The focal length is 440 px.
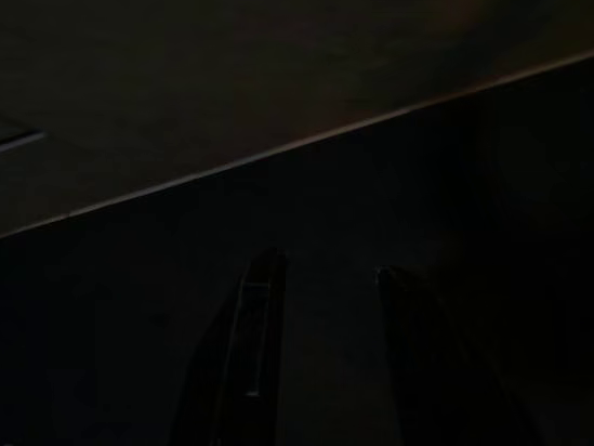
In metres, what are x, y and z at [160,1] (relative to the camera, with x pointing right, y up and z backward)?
(-0.081, 0.131, -0.254)

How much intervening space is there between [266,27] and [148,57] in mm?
87

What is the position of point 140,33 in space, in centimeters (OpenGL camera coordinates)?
(-10.1, 12.2, -27.7)

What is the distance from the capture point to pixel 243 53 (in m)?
0.338

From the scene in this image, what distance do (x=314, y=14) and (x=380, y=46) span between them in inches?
3.91

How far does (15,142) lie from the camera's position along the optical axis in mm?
390

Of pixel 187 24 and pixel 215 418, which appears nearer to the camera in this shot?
pixel 215 418

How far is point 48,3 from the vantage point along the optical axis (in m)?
0.233

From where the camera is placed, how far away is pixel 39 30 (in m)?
0.252

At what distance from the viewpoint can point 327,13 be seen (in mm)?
311

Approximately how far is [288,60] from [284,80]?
4.3 centimetres

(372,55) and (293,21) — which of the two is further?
(372,55)

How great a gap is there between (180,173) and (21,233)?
0.296 meters

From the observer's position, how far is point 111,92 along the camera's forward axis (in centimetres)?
34.5

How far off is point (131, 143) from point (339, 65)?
0.233m

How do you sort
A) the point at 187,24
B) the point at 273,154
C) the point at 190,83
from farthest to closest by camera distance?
the point at 273,154 > the point at 190,83 > the point at 187,24

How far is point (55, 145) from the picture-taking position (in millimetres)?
419

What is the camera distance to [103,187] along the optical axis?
1.973 feet

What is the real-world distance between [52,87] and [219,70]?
0.124 meters

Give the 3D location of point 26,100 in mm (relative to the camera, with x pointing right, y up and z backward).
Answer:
(-203, 92, -324)

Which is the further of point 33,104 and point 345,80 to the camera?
point 345,80

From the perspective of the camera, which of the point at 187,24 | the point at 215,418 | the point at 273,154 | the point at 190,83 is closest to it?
the point at 215,418

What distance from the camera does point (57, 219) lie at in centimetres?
68.7
